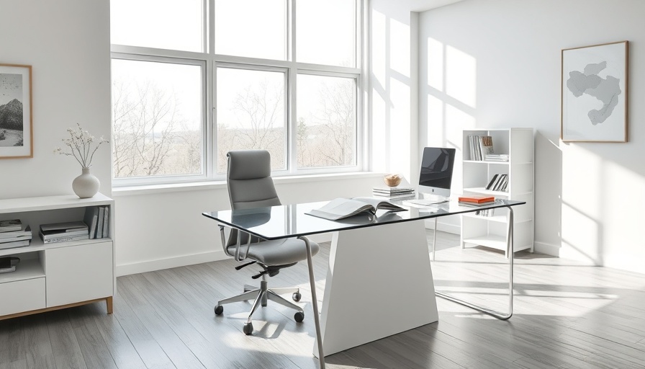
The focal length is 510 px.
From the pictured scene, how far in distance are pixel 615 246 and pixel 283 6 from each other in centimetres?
426

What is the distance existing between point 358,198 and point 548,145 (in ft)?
9.23

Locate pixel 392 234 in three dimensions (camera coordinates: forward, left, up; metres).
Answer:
(3.24, -0.44, -0.32)

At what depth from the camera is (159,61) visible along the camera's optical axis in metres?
4.99

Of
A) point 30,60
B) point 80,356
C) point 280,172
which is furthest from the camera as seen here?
point 280,172

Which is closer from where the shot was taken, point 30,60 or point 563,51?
point 30,60

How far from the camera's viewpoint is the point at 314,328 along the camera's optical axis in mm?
3268

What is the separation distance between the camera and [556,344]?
300cm

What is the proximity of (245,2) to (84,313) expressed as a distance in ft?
11.8

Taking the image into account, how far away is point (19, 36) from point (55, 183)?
3.64 feet

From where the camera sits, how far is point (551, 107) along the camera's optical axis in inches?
198

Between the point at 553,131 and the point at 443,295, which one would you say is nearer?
the point at 443,295

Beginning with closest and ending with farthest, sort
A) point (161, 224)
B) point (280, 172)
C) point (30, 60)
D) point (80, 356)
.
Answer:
point (80, 356), point (30, 60), point (161, 224), point (280, 172)

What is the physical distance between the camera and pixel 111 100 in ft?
15.5

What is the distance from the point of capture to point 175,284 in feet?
14.0

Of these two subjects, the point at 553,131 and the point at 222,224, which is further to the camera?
the point at 553,131

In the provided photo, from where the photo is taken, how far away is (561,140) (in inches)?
196

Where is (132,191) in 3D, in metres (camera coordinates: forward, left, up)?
(4.54, 1.69, -0.06)

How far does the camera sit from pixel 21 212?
379 cm

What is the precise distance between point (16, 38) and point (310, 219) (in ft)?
8.81

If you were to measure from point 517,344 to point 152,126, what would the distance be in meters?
3.77

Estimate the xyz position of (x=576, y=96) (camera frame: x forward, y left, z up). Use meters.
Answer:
(4.79, -2.38, 0.83)

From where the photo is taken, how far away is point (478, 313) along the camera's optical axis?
3.55 m
